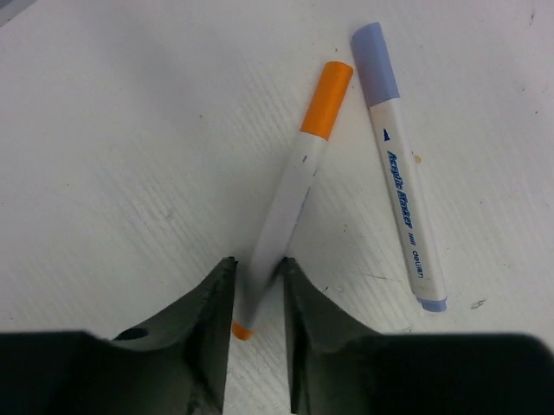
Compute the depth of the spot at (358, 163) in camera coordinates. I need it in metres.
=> 0.144
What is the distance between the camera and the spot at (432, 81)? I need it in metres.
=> 0.141
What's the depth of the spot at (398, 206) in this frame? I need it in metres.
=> 0.142
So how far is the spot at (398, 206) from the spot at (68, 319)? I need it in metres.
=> 0.158
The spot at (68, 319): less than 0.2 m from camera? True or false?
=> True
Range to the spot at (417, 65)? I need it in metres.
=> 0.140
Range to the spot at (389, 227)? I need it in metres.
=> 0.147
